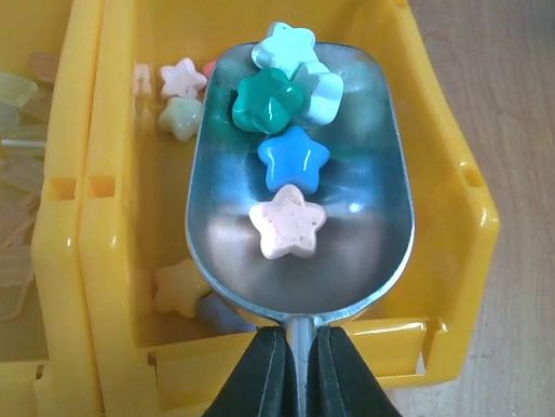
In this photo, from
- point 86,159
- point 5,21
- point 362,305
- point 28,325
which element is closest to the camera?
point 362,305

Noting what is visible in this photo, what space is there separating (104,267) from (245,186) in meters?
0.045

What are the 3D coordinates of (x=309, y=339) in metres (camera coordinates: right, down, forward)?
(0.006, 0.026, 0.084)

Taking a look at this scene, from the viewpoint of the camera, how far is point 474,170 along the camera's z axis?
137 mm

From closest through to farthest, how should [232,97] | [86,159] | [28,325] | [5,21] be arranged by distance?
[86,159] → [232,97] → [28,325] → [5,21]

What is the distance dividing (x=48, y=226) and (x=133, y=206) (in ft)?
0.082

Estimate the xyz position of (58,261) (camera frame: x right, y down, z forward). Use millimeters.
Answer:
(-54, 13, 106)

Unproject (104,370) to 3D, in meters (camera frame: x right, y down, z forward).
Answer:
(-0.048, 0.045, 0.120)

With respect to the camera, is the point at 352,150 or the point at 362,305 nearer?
the point at 362,305

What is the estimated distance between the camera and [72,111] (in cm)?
12.5

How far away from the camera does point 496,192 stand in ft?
0.768

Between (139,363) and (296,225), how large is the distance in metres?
0.060

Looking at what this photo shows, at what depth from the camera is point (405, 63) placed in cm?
16.4

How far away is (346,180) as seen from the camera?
130 mm

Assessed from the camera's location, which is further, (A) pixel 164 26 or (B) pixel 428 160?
(A) pixel 164 26

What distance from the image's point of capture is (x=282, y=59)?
146mm

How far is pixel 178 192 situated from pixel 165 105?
4.8cm

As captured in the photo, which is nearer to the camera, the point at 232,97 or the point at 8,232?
the point at 232,97

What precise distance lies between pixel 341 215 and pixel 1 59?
18.9 centimetres

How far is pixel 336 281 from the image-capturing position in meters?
0.108

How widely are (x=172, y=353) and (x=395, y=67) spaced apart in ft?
0.446

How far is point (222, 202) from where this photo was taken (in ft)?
0.399

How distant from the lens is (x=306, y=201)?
0.131m
